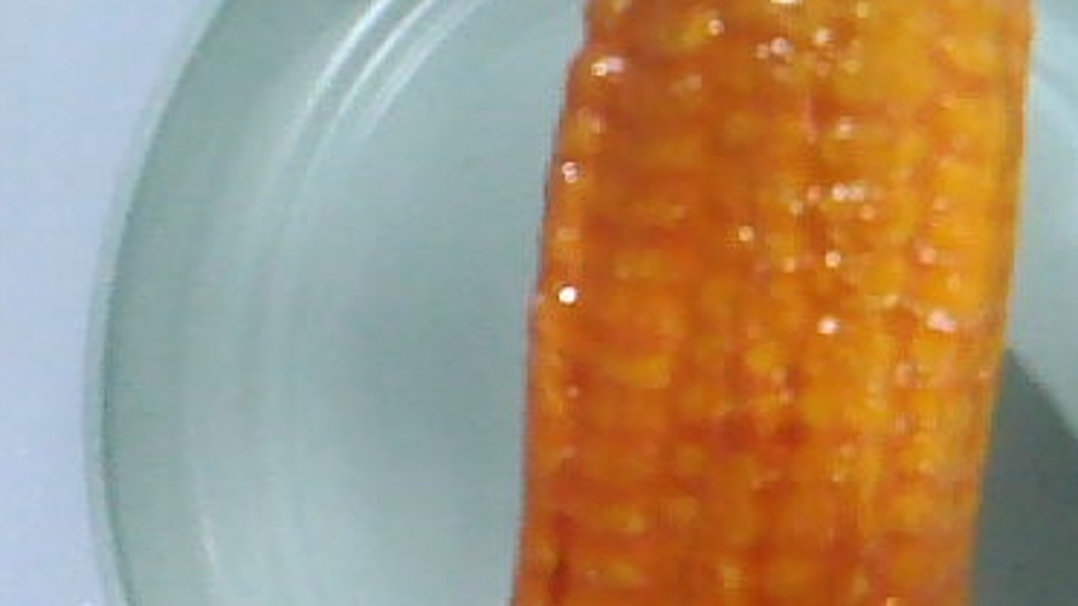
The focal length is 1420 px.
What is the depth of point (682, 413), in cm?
10.4
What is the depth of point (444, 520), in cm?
22.0
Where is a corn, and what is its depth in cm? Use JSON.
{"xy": [772, 320], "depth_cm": 10.3}
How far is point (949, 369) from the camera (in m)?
0.106
